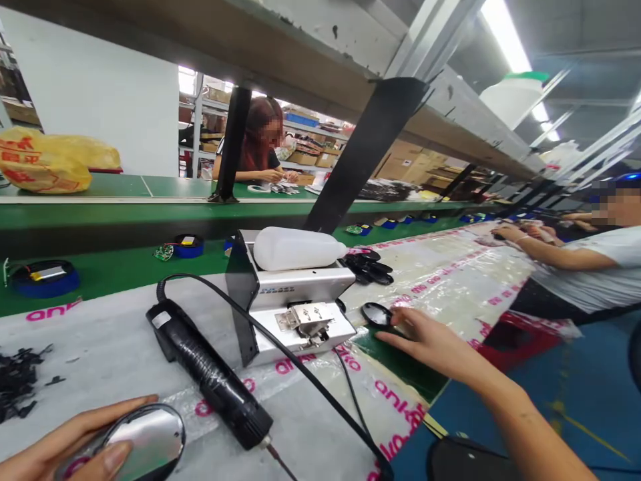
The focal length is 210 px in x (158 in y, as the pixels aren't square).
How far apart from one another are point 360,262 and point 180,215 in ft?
1.64

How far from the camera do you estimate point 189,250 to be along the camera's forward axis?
0.36m

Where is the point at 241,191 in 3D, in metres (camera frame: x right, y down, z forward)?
(-0.347, -0.291, 0.869)

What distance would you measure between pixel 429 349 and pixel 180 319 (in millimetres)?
331

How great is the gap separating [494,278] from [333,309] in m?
0.72

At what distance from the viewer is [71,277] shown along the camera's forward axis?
0.719 feet

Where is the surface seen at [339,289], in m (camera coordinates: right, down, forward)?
(0.022, 0.083, 0.284)

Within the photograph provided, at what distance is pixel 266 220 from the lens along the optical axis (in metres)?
0.63

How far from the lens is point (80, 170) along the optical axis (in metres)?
0.40

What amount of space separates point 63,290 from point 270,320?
11.74 inches

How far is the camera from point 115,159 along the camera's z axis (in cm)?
45.8

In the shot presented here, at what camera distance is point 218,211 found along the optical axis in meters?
0.58

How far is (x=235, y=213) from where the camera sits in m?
0.60

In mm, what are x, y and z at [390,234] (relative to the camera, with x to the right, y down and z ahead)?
(290, -35, 1026)

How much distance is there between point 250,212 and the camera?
641mm

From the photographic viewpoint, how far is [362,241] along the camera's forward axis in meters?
0.87

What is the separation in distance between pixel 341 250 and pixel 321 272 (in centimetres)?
4.5
